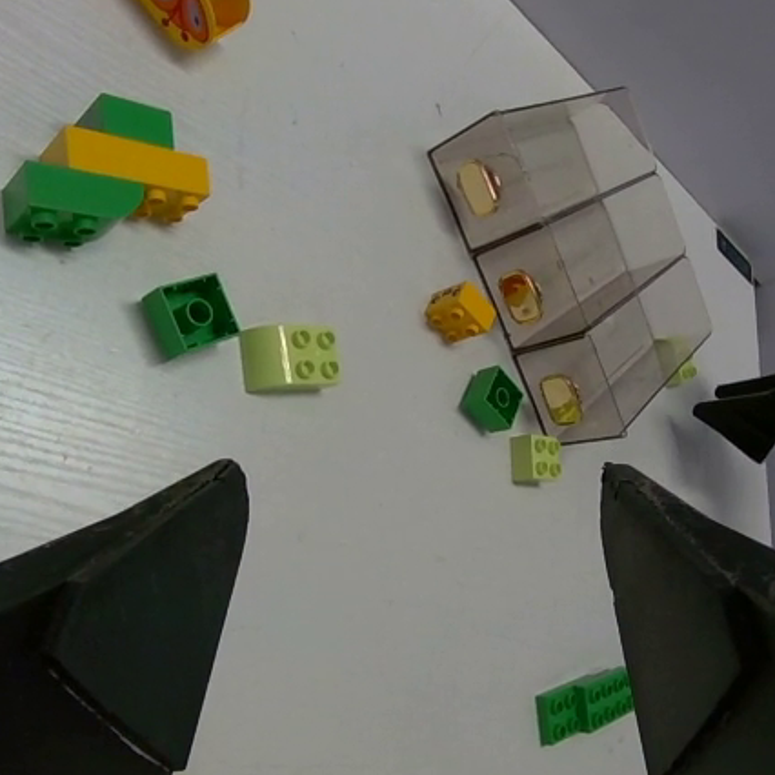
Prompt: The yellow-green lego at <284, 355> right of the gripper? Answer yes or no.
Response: no

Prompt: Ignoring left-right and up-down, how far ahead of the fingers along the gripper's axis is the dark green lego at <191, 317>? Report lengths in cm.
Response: 16.5 cm

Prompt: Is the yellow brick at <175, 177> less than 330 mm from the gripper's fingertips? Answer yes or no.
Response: yes

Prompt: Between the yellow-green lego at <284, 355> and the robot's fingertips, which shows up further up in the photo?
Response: the yellow-green lego at <284, 355>

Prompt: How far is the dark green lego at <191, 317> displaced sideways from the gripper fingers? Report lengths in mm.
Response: 118 mm left

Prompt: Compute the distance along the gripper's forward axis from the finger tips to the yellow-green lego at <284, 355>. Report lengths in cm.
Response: 16.5 cm

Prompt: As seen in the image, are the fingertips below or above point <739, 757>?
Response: above

